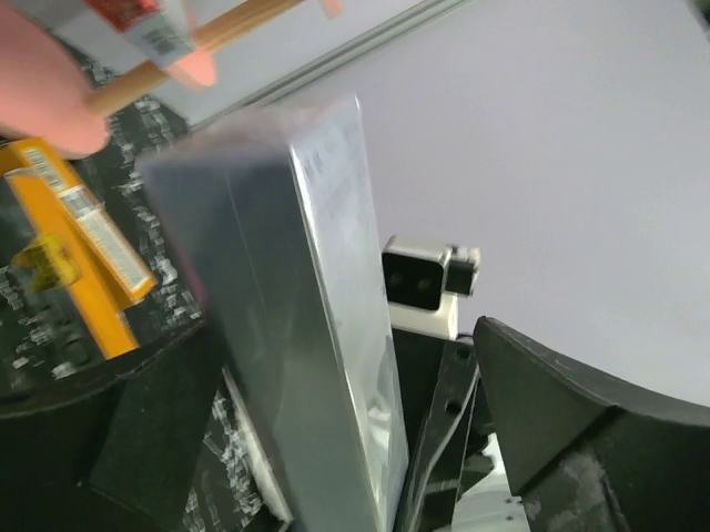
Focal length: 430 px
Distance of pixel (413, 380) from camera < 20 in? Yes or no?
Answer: yes
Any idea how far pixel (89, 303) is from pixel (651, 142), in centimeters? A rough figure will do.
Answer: ~91 cm
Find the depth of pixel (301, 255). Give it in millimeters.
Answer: ~93 mm
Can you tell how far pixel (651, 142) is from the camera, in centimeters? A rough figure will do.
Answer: ~78 cm
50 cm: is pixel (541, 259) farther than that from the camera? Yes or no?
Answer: yes
